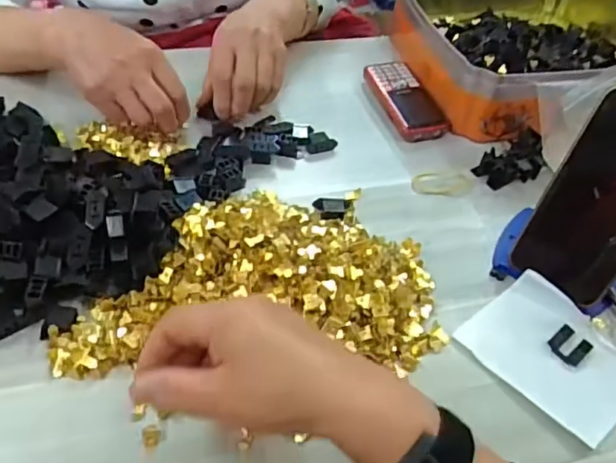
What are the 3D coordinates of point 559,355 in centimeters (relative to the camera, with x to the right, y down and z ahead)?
(18.5, 9.1, 41.9)

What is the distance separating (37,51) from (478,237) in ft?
1.458

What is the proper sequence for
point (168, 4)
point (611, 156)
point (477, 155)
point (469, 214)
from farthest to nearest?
point (168, 4), point (477, 155), point (469, 214), point (611, 156)

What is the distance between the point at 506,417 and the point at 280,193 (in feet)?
0.856

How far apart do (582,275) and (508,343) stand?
0.266ft

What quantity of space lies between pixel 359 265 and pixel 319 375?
0.460 ft

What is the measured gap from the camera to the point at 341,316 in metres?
0.396

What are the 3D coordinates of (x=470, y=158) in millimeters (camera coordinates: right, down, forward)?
(164, -73, 574)

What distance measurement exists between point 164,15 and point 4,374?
50.7cm

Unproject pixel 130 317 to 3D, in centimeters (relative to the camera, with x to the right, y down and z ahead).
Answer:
(-12.6, 6.1, 40.4)

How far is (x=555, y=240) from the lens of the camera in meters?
0.447

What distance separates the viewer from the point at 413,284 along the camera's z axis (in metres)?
0.450

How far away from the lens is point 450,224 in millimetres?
516

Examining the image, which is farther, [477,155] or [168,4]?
[168,4]

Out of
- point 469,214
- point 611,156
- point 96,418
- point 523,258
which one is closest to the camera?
point 96,418

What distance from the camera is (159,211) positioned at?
0.437 meters

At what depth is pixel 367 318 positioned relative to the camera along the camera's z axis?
0.404m

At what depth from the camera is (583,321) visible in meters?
0.431

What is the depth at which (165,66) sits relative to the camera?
1.694 feet

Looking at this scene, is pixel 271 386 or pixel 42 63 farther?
pixel 42 63

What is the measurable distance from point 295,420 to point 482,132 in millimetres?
399

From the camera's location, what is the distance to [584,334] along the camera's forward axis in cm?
42.6

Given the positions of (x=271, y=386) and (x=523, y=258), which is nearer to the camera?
(x=271, y=386)
